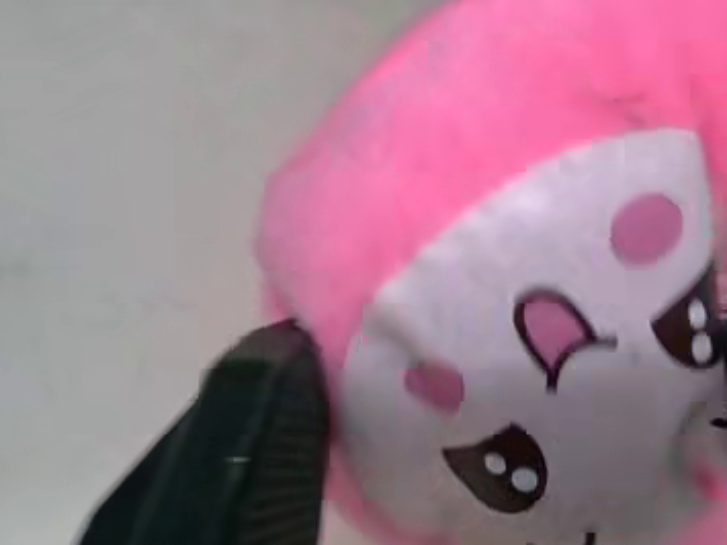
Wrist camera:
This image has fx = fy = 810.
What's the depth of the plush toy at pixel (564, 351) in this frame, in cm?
8.8

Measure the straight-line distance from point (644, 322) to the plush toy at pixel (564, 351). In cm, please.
1.0

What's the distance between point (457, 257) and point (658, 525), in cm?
4.4

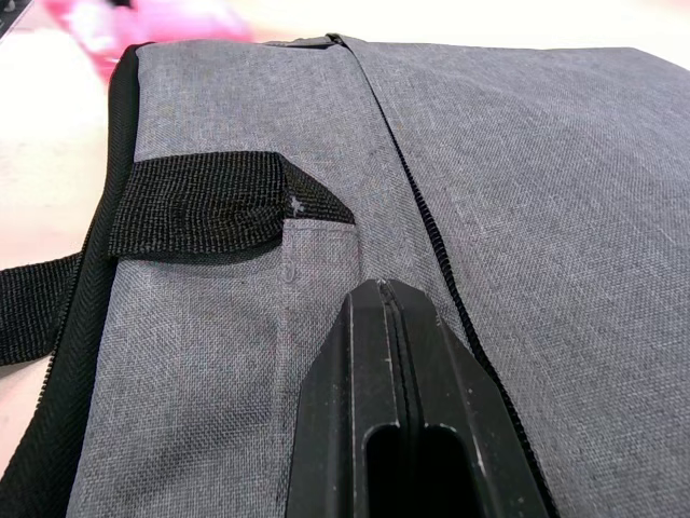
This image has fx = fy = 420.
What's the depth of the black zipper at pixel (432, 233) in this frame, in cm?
10.5

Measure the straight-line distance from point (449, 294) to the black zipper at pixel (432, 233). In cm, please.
1.8

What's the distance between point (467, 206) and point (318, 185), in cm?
4.1

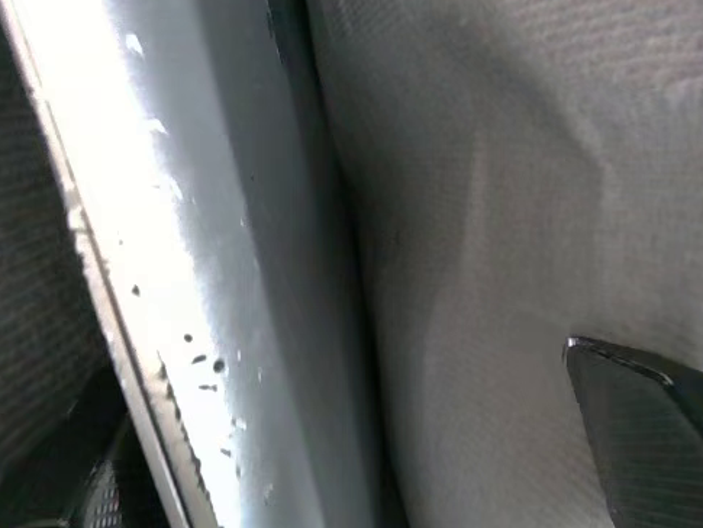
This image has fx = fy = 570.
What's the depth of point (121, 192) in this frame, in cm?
6.2

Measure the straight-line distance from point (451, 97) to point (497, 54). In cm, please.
1.9

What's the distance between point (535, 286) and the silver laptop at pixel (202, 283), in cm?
6.6

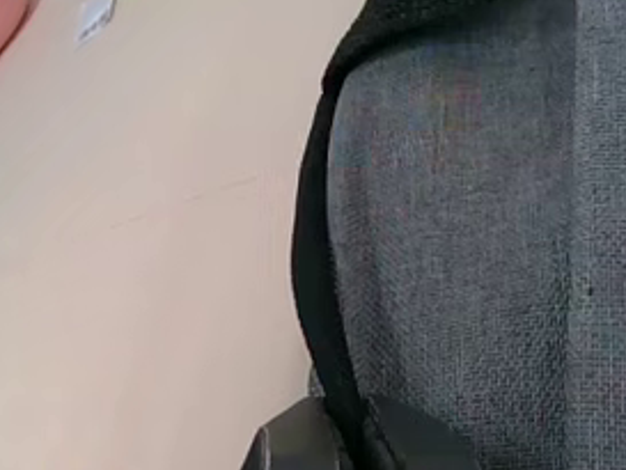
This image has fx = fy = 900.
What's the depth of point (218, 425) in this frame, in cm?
28.4

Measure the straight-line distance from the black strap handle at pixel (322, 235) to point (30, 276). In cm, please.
35.5

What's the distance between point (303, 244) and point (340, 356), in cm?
2.5

